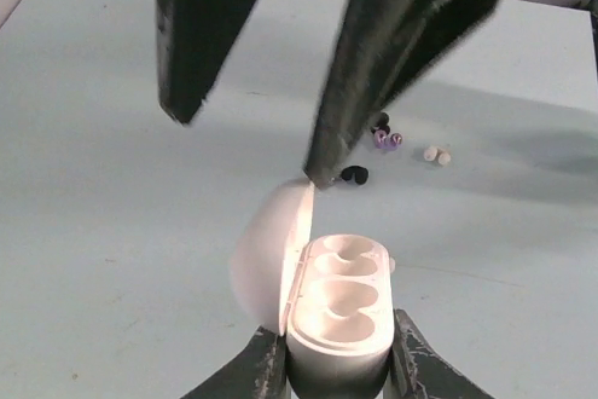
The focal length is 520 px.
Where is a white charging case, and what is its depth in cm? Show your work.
Pixel: (309, 284)
Edges: (266, 202), (381, 385)
Span in the image = sqrt((381 - 266)^2 + (385 - 202)^2) = 216 px
Actual span ≈ 5.2 cm
Depth = focal length * actual span / span in the image = 520 * 5.2 / 216 = 12.5 cm
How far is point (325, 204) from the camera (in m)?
0.51
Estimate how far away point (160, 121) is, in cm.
54.3
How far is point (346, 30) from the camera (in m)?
0.12
